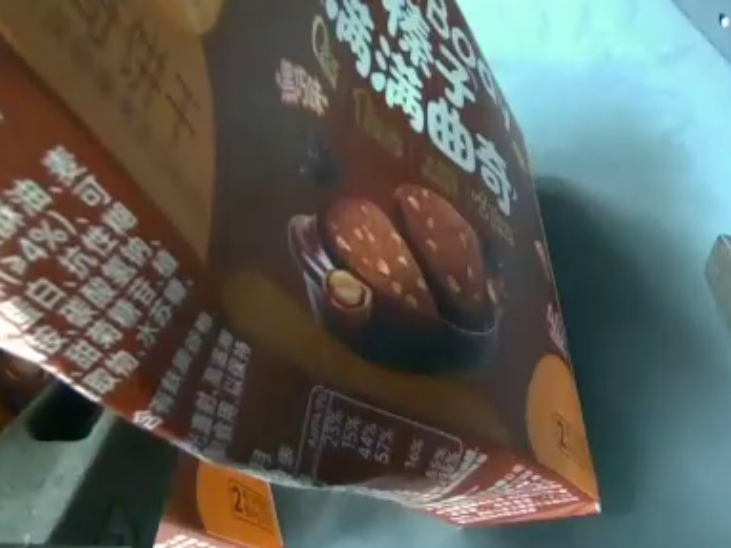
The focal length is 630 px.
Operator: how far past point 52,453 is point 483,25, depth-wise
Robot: 9.2 inches
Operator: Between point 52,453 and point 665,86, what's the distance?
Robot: 10.8 inches
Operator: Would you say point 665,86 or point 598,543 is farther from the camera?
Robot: point 665,86
